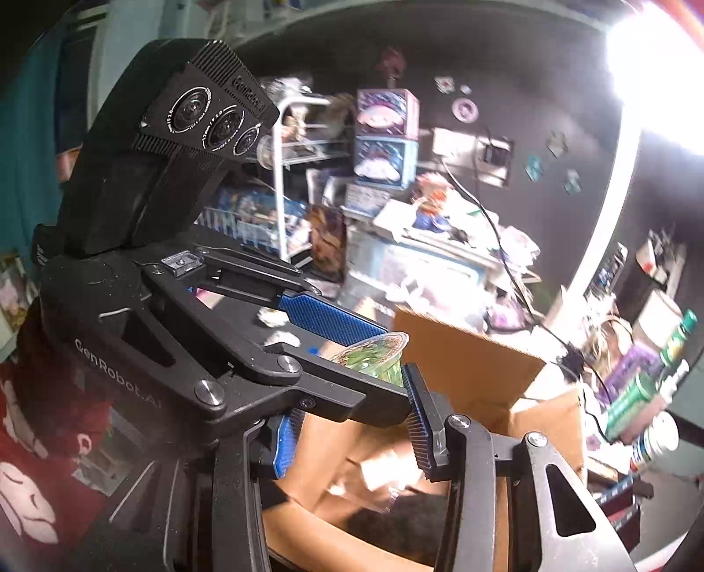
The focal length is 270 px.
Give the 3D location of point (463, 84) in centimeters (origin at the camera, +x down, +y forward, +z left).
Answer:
(-42.3, 37.3, -22.0)

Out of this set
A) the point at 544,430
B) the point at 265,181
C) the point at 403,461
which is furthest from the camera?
the point at 265,181

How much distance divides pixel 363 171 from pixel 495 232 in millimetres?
253

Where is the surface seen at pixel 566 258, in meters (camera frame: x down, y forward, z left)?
(-0.083, 0.415, -0.431)

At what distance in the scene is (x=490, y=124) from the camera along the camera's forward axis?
393mm

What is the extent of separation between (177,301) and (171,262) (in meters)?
0.03

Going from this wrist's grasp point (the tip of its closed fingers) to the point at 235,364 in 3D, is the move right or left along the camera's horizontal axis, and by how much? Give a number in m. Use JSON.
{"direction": "left", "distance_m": 0.034}

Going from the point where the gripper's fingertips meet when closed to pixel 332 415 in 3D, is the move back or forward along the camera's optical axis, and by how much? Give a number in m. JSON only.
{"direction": "back", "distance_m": 0.047}

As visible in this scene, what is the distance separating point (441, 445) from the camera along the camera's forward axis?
0.238 ft

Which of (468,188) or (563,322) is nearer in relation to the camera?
(563,322)

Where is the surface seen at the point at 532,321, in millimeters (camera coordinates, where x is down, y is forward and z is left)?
(38, 412, -327)

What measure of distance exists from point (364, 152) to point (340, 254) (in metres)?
0.21

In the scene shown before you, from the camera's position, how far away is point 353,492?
220 mm

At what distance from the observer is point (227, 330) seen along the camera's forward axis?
0.08 meters

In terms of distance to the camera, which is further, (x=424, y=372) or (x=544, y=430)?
(x=424, y=372)

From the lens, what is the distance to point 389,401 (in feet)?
0.30

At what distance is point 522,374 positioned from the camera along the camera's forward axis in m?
0.18

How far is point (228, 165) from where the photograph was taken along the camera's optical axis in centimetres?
11.5

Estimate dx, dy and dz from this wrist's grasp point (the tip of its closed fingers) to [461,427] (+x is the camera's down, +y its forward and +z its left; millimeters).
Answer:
(4, -55, -34)

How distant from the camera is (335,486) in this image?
0.756 feet

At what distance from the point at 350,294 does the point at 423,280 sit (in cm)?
12.2

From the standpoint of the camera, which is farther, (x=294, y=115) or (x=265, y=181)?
(x=265, y=181)

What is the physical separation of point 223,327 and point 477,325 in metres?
0.37

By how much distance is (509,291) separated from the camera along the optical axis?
446mm

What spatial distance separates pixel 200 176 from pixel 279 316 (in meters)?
0.36

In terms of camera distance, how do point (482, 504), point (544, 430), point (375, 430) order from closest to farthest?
point (482, 504)
point (544, 430)
point (375, 430)

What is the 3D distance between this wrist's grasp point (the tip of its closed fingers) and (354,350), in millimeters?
12
